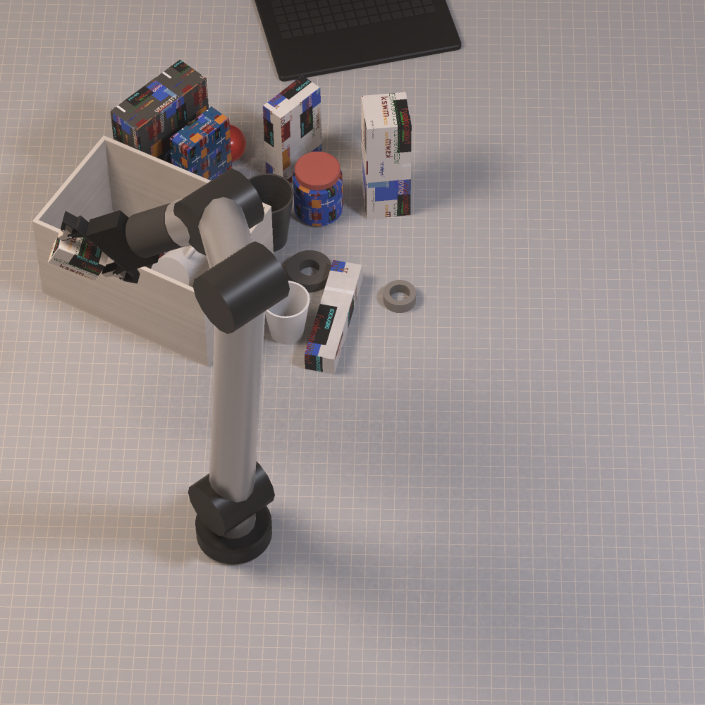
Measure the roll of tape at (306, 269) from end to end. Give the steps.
Physical size ≈ 6.6 cm
Endpoints: (288, 264), (327, 276)
Apparent size = √((327 - 288)² + (276 - 264)²) = 41 px
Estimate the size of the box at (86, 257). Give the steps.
Physical size ≈ 7.9 cm
Endpoints: (53, 244), (105, 265)
Apparent size = √((105 - 53)² + (265 - 244)²) = 56 px
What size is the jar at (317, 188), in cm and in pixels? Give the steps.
Physical size ≈ 11.8 cm
Endpoints: (317, 151), (317, 225)
Apparent size = 225 - 151 = 74 px
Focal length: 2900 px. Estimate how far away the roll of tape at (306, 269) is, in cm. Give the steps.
Depth = focal length × physical size / apparent size = 2900 × 6.6 / 41 = 466.8 cm
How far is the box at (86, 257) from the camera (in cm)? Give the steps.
Depth = focal length × physical size / apparent size = 2900 × 7.9 / 56 = 409.1 cm
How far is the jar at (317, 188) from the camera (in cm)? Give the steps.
Depth = focal length × physical size / apparent size = 2900 × 11.8 / 74 = 462.4 cm
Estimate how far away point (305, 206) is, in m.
4.542
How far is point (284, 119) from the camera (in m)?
4.509
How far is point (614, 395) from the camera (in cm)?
436.5
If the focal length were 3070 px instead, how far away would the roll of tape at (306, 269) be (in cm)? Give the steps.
Depth = focal length × physical size / apparent size = 3070 × 6.6 / 41 = 494.2 cm
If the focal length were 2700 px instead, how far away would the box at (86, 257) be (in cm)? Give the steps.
Depth = focal length × physical size / apparent size = 2700 × 7.9 / 56 = 380.9 cm
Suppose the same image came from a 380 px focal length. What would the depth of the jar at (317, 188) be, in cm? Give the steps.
Depth = focal length × physical size / apparent size = 380 × 11.8 / 74 = 60.6 cm
